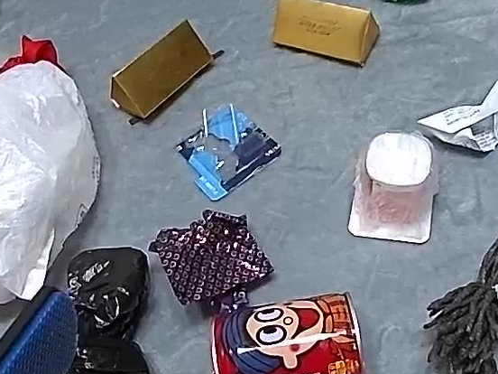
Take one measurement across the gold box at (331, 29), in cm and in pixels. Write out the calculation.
True size ≈ 10.2 cm
Edge pixels: (275, 17), (376, 40)
Size in pixels = √((376 − 275)² + (40 − 17)²) = 104 px
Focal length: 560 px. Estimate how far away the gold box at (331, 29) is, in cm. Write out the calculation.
Depth = focal length × true size ÷ size in pixels = 560 × 10.2 ÷ 104 = 54.9 cm
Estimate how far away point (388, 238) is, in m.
0.409
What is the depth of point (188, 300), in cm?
34.4
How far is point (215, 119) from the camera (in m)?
0.499
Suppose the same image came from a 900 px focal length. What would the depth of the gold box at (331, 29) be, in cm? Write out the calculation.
Depth = focal length × true size ÷ size in pixels = 900 × 10.2 ÷ 104 = 88.3 cm
